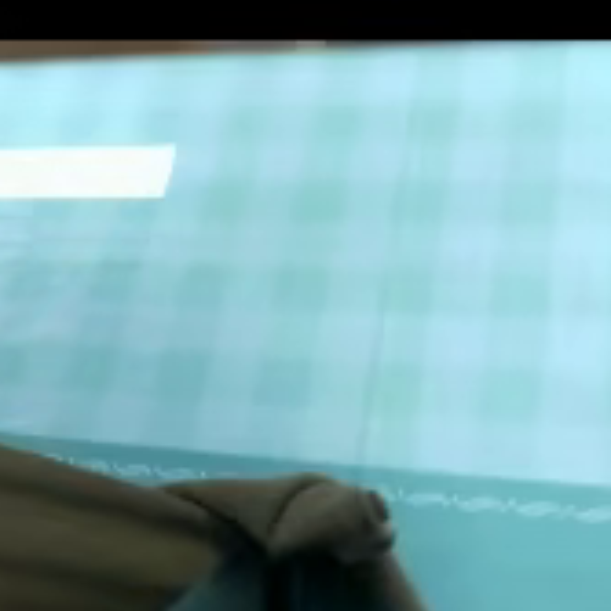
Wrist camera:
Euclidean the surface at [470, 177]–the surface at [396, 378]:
166 millimetres
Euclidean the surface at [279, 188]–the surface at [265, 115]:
74 millimetres
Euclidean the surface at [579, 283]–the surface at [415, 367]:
123 millimetres
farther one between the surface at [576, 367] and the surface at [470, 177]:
The surface at [470, 177]
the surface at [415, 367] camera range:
572 millimetres
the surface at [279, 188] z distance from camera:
667 millimetres
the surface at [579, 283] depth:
576 millimetres
